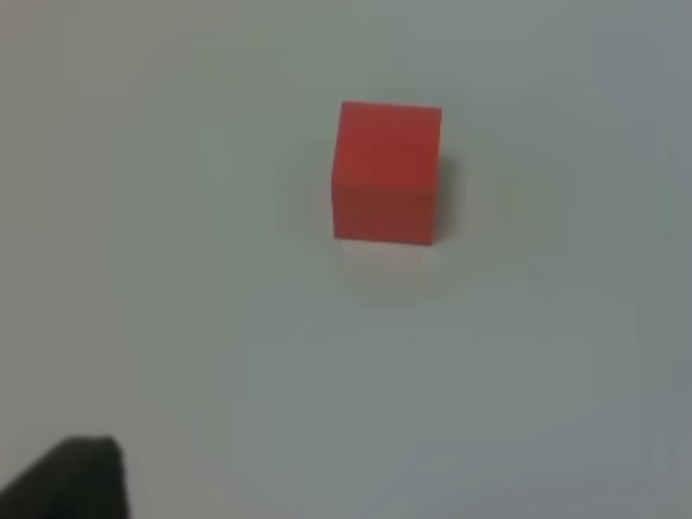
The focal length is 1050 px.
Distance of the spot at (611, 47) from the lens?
47.6 cm
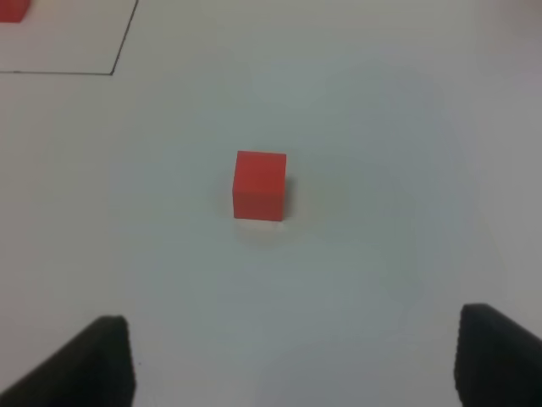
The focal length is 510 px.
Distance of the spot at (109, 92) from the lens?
50.6 cm
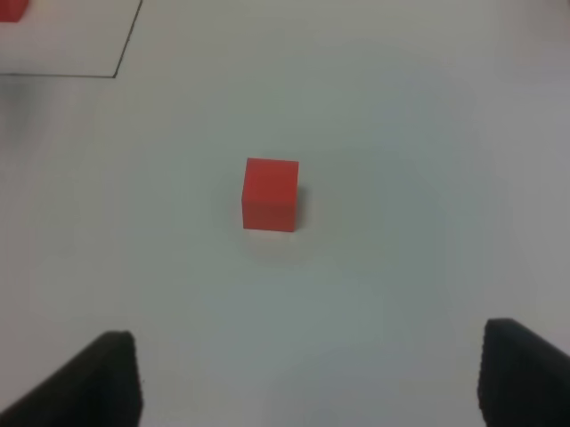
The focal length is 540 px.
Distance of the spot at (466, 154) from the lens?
47.2 cm
